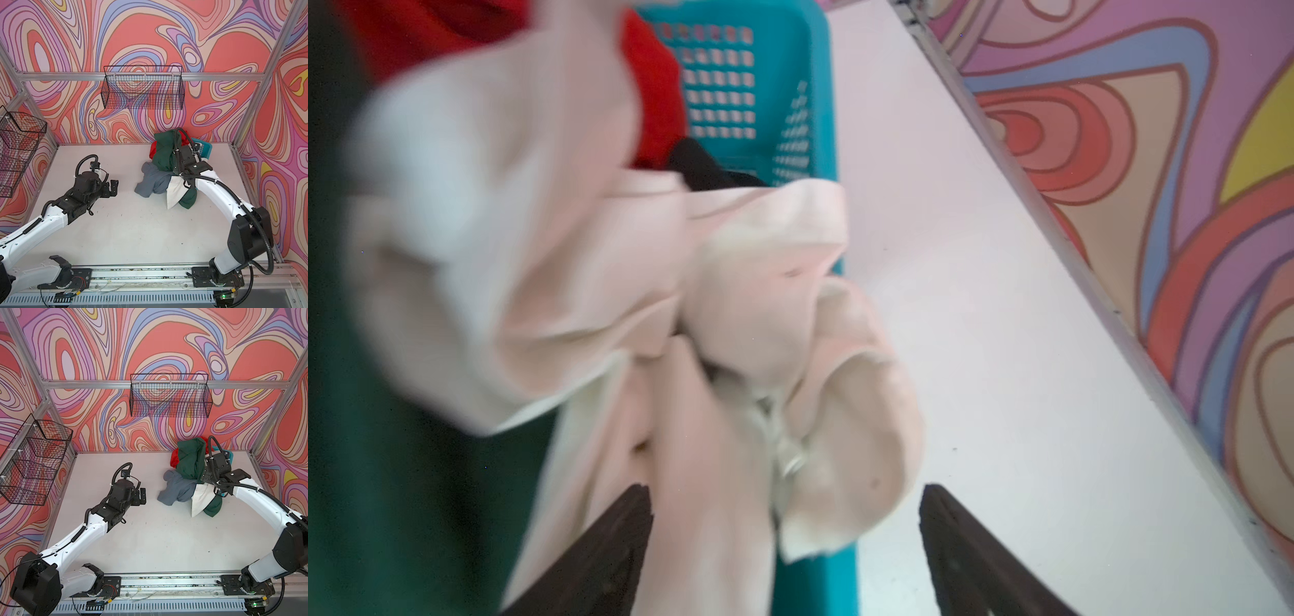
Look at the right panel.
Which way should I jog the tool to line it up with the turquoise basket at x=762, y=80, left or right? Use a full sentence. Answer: Relative to the gripper, the turquoise basket at x=762, y=80 is on the left.
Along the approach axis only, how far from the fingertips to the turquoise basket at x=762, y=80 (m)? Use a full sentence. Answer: Moving straight along its axis, the tool tip reaches the level of the turquoise basket at x=762, y=80 after 0.235m.
